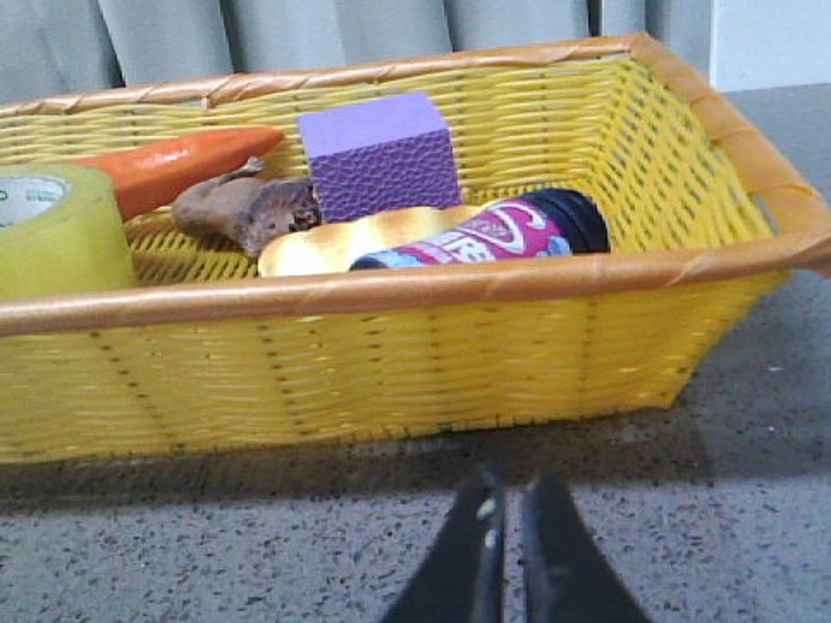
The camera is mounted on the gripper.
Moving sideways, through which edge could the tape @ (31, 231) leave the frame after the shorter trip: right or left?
left
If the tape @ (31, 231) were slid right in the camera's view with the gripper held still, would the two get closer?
yes
